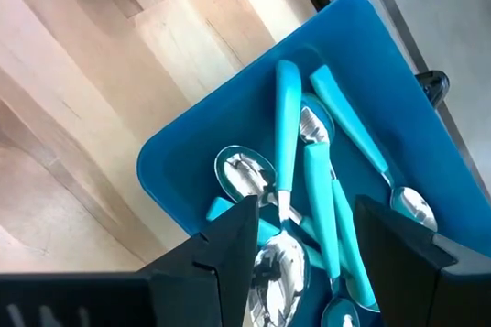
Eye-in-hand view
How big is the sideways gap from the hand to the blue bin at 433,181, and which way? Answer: The lateral move that lines the hand up with the blue bin at 433,181 is 12.8 cm right.
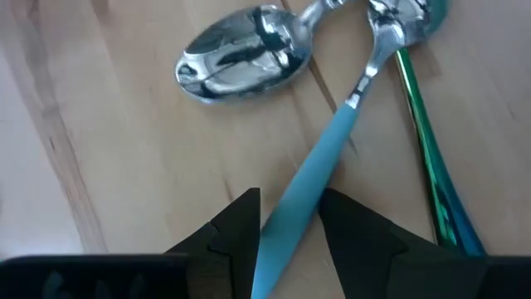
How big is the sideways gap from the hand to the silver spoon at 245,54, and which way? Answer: The lateral move that lines the hand up with the silver spoon at 245,54 is 1.8 cm left.
